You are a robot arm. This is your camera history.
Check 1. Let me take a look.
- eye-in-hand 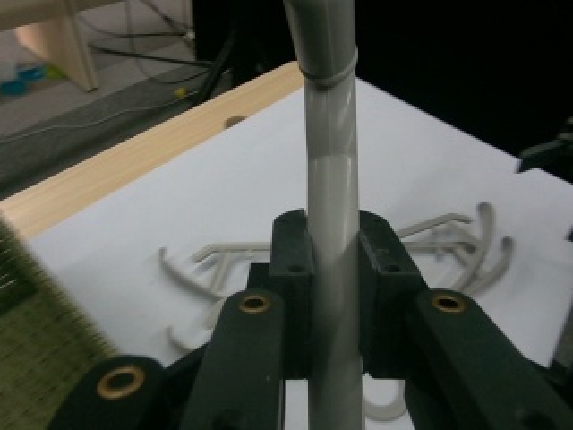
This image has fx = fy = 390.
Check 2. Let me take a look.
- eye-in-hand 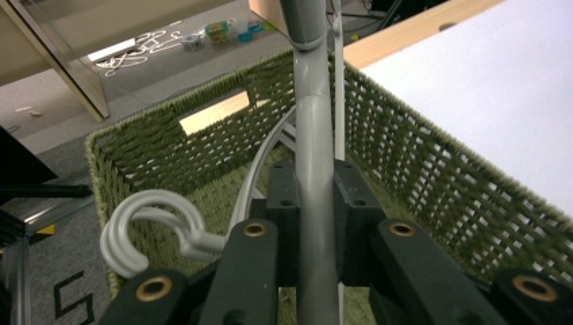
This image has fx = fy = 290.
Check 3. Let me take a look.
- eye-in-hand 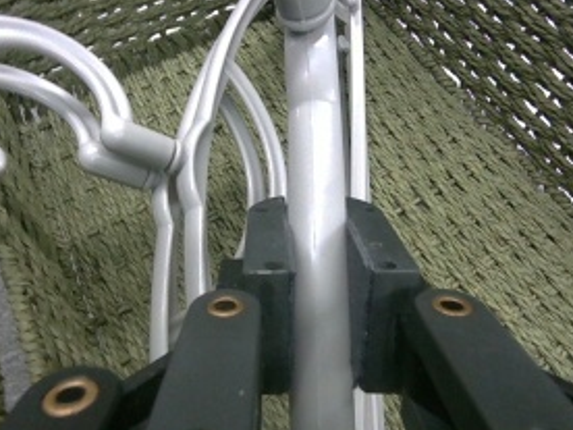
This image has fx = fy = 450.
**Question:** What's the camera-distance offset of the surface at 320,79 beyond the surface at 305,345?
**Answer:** roughly 0.025 meters

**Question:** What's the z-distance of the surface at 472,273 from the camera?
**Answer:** roughly 0.222 meters

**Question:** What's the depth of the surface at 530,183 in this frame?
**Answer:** roughly 0.243 meters

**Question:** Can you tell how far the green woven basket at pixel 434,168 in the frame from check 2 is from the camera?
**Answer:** roughly 0.244 meters

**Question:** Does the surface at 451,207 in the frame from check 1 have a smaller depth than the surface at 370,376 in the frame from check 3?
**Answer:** no

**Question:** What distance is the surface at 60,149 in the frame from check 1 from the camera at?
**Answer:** roughly 1.474 meters

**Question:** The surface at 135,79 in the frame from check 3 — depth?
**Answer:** roughly 0.284 meters

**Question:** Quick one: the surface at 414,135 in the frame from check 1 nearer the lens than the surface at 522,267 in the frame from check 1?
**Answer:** no

